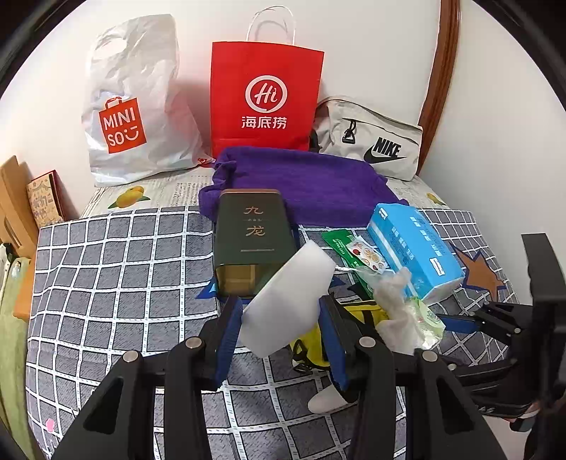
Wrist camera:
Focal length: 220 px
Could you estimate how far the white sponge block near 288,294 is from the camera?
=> 11.5 cm.
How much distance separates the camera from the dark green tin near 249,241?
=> 20.4 cm.
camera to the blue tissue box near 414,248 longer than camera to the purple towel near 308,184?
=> No.
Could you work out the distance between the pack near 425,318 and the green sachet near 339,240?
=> 17.1 cm.
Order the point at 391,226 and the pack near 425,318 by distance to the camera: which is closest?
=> The pack near 425,318.
